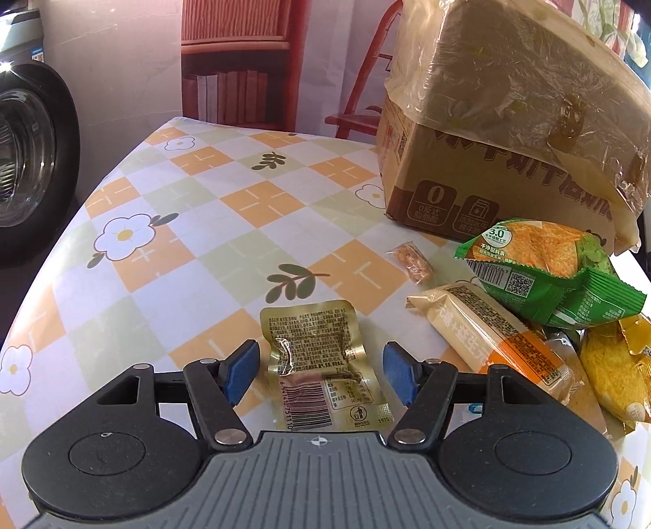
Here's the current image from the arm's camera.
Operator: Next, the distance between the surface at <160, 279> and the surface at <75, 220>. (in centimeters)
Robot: About 13.6 cm
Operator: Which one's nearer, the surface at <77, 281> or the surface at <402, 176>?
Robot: The surface at <77, 281>
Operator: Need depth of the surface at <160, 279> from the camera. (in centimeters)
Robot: About 18.7 cm
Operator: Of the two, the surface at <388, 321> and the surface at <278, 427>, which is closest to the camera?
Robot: The surface at <278, 427>
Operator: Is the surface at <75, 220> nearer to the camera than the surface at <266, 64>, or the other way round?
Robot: The surface at <75, 220>
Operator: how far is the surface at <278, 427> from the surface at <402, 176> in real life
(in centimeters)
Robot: About 19.9 cm
